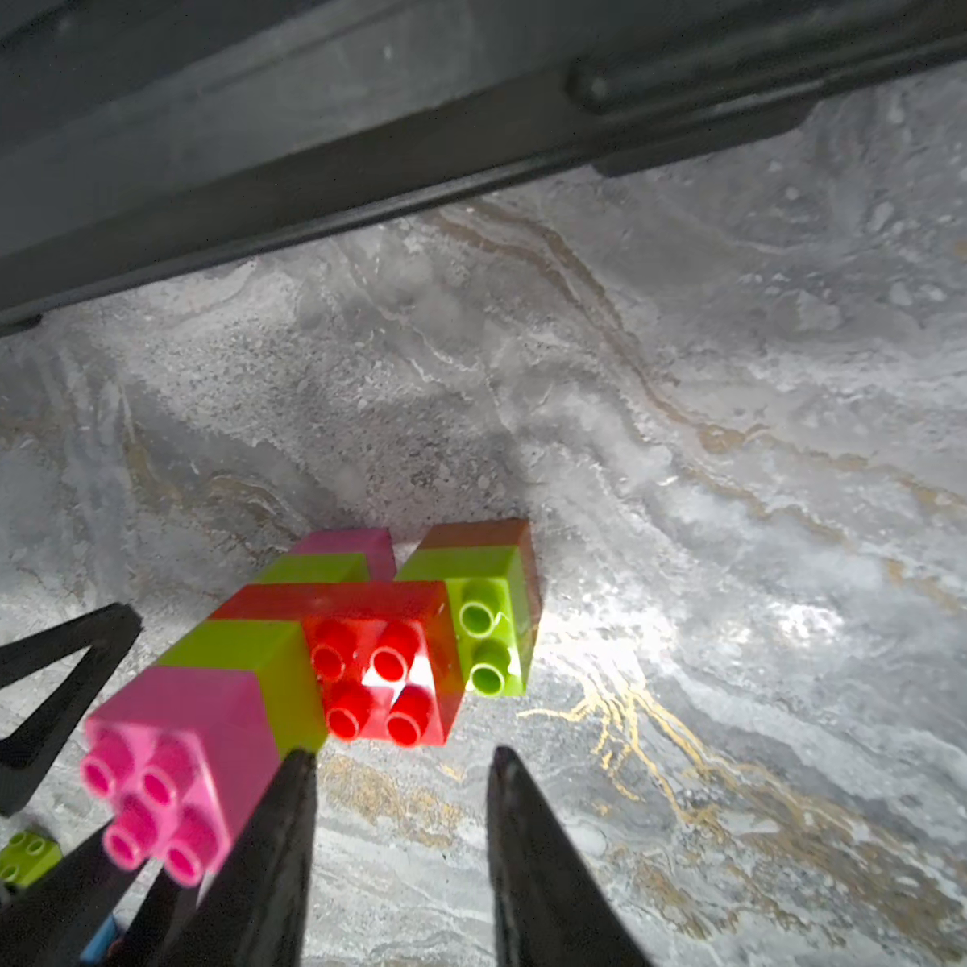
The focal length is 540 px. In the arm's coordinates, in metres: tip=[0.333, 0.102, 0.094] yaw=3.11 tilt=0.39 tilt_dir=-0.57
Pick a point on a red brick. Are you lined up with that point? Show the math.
Red brick: at (379, 669)
Spot straight below the gripper: (459, 661)
Error right in the picture: about -0.016 m
Error up in the picture: about 0.001 m
Picture right, in the arm's axes = (cos(yaw), sin(yaw)) = (cos(3.11), sin(3.11)) = (-1.000, 0.032)
Picture up, in the arm's axes = (-sin(yaw), cos(yaw)) = (-0.032, -1.000)
Move = error right * picture right + error up * picture up = -0.016 * (-1.000, 0.032) + 0.001 * (-0.032, -1.000) = (0.016, -0.002) m
New position = tip + move = (0.333, 0.102) + (0.016, -0.002) = (0.349, 0.100) m
Length of the move = sqrt(0.016^2 + (-0.002)^2) = 0.016 m
Lined up (within 0.02 m)? 0.016 < 0.02, so yes
